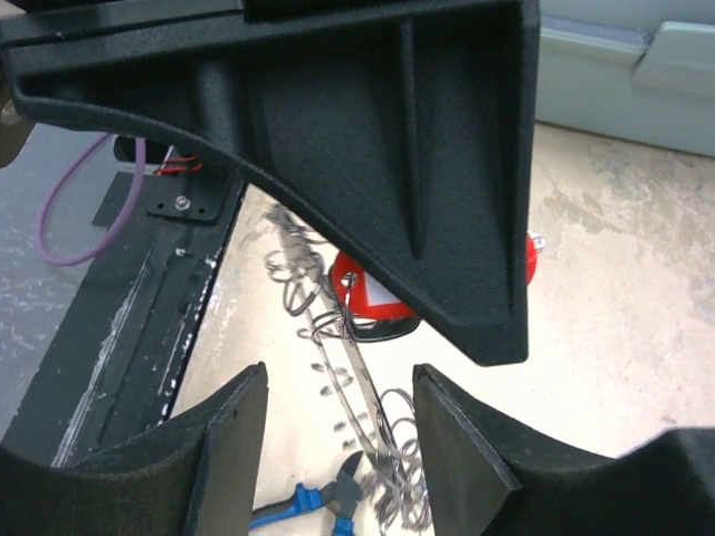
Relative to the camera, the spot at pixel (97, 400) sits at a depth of 0.36 meters.
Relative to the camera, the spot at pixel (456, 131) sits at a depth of 0.10 meters.
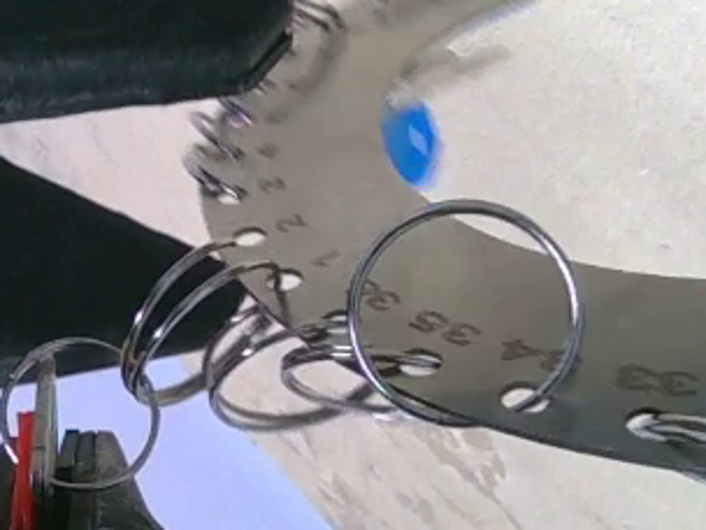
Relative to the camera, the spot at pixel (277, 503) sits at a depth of 0.73 meters.
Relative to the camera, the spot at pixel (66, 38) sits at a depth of 0.10 meters.
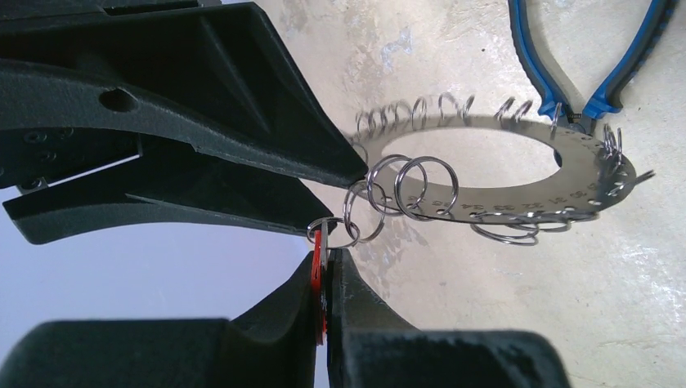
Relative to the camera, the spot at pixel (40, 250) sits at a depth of 0.58 meters.
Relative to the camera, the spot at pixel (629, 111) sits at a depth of 0.25 meters.
